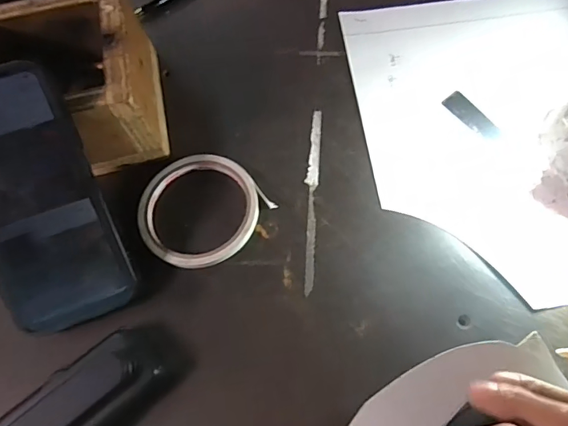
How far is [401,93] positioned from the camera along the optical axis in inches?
15.10

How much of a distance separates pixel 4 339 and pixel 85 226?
103 mm

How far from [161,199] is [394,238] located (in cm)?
18.8

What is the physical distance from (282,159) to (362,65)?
11.9 centimetres

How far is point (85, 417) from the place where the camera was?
28.6 cm

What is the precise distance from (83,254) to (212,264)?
8.7 centimetres

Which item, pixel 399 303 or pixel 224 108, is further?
pixel 224 108

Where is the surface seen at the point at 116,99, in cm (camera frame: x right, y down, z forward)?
(-11.3, -7.8, 31.3)

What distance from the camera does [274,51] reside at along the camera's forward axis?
1.384 ft

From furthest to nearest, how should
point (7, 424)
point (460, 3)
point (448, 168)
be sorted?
1. point (460, 3)
2. point (448, 168)
3. point (7, 424)

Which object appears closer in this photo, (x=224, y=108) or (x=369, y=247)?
(x=369, y=247)

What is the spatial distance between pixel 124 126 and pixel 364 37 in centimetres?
23.0

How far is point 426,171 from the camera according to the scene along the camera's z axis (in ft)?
1.160

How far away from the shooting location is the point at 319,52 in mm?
414

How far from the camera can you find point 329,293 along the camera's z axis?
32.2 cm

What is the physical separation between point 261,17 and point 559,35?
27.1 cm

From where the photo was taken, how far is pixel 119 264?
0.322 meters

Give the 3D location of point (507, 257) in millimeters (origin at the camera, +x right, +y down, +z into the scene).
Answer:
(165, 32, 317)

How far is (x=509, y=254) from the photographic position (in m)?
0.318

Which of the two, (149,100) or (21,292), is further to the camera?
(149,100)

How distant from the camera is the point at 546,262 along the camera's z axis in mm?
314

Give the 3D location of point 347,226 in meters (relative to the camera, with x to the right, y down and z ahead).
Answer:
(0.050, 0.010, 0.341)

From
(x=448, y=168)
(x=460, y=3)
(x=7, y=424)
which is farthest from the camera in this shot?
(x=460, y=3)
